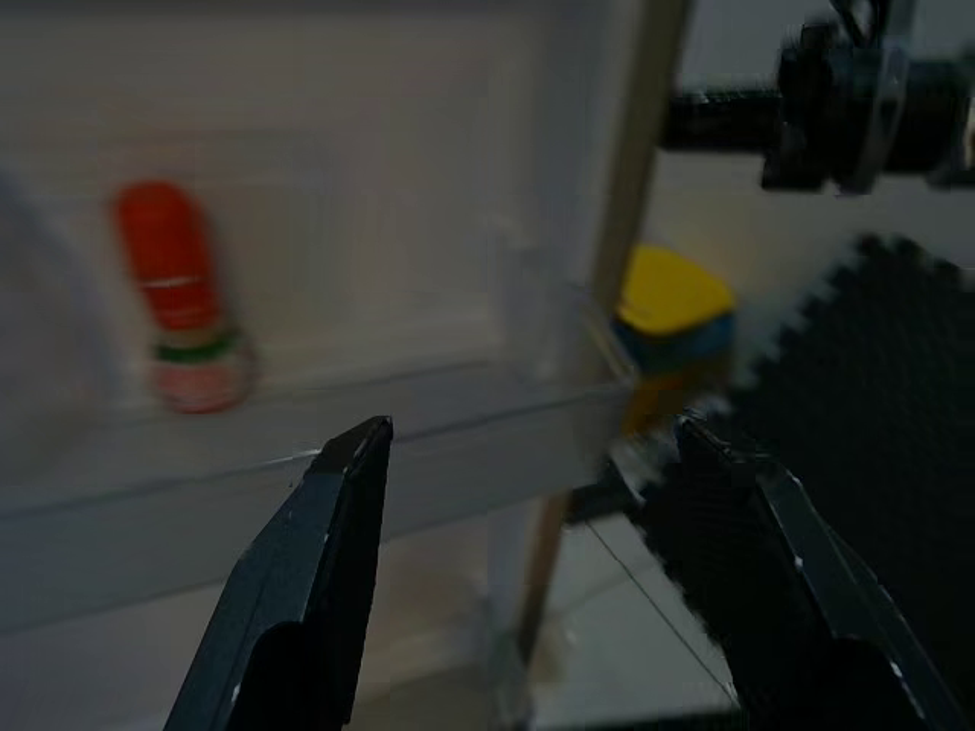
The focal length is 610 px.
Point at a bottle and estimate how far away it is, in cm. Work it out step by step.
Position in the image: (201, 357)
Edges: (158, 182), (213, 412)
Span in the image = √((213 − 158)² + (412 − 182)²) = 236 px
Real span ≈ 10.2 cm
Depth = focal length × real span ÷ span in the image = 610 × 10.2 ÷ 236 = 26.4 cm
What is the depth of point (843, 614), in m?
0.067
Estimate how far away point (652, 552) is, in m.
0.968
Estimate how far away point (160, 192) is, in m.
0.229
